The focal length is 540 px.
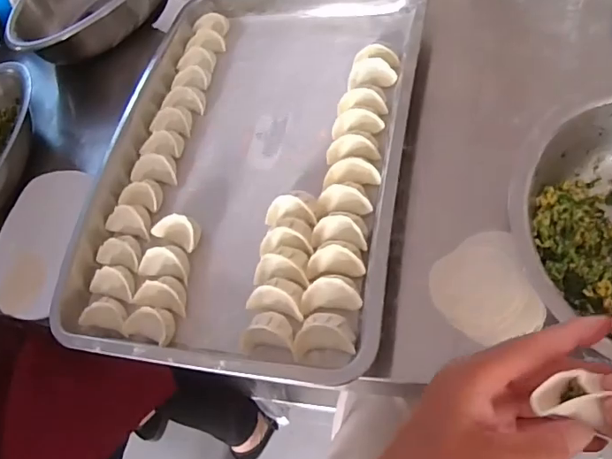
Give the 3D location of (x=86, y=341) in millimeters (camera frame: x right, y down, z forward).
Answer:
(-222, 100, 495)

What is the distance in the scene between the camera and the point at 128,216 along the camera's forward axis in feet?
1.884

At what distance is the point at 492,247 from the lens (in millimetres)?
456

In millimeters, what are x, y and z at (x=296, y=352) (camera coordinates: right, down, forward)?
(-10, 104, 462)

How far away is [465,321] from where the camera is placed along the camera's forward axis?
454 mm

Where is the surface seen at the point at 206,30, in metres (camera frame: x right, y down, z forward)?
(-0.151, -0.265, 0.706)

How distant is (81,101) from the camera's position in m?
0.899

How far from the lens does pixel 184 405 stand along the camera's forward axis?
39.05 inches

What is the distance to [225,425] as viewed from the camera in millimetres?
977

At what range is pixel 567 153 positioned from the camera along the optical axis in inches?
18.19

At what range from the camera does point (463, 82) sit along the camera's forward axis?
0.597m

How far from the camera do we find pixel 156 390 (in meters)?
0.720
